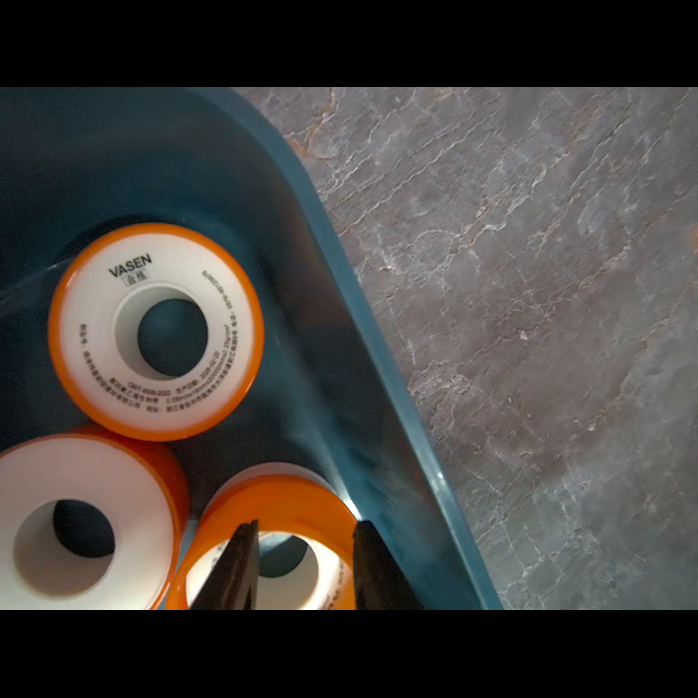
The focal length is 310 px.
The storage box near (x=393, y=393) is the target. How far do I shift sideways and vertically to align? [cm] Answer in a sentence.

Adjust 2.3 cm to the right and 4.5 cm up.

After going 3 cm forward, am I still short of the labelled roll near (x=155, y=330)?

yes

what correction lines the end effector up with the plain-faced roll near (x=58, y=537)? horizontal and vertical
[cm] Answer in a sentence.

That's 9.7 cm to the left and 2.5 cm down.

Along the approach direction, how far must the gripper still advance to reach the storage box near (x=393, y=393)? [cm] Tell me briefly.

Roughly 0.6 cm.

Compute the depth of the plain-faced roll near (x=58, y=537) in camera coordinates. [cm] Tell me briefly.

Somewhere near 12.2 cm.

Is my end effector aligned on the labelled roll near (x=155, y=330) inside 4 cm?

no

